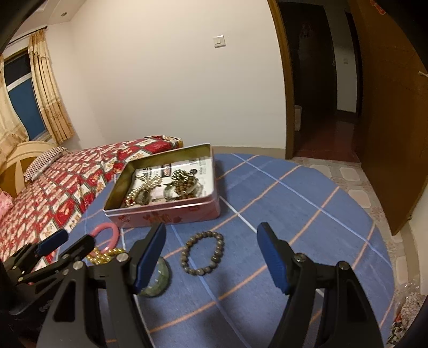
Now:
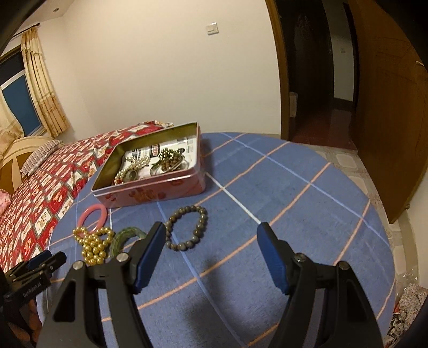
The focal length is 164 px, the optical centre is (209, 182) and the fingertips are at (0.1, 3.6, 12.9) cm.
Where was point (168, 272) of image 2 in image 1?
[187, 295]
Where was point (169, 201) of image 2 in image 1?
[185, 225]
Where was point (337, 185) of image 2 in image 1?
[346, 210]
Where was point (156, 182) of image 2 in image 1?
[172, 208]
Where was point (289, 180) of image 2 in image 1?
[301, 206]
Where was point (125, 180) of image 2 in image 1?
[137, 200]
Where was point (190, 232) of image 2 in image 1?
[208, 258]
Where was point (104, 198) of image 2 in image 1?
[116, 218]
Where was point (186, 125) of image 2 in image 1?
[199, 146]
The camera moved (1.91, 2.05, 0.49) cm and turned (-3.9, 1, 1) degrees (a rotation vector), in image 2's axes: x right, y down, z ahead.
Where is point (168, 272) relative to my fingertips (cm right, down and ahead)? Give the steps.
Same point in image 1: (187, 295)
Lens distortion: too large to triangulate
Depth ~ 15.7 cm
Right of the camera ~ -4.4 cm
Down from the camera ~ 9.8 cm
From the fingertips = (right, down, depth) - fingertips = (-4.4, 9.8, 15.7) - (0.1, 3.6, 12.9) = (-4.5, 6.2, 2.8) cm
Between the fingers? no
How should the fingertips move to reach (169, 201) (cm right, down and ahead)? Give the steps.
Same point in image 1: (185, 225)
Lens distortion: small
Corrected for the turn = (185, 225) rotated by (3.9, -1, -1) degrees = (183, 214)
Disparity in x = 183 - 169 = 14 px
Pixels from centre = 183 - 209 = -26 px
Depth = (focal length * move right - pixels from centre * move ahead) / disparity = (164 * 1.91 - (-26) * 0.49) / 14 = (313.24 - (-12.74)) / 14 = 325.98 / 14 = 23.3 cm
Right of the camera = (x - centre x) * depth / focal length = (169 - 209) * 23.3 / 164 = -5.7 cm
Down from the camera = (y - centre y) * depth / focal length = (201 - 182) * 23.3 / 164 = 2.7 cm
From the fingertips = (right, down, depth) - fingertips = (-5.7, 2.7, 23.3) - (0.1, 3.6, 12.9) = (-5.8, -0.9, 10.4) cm
Between the fingers? no
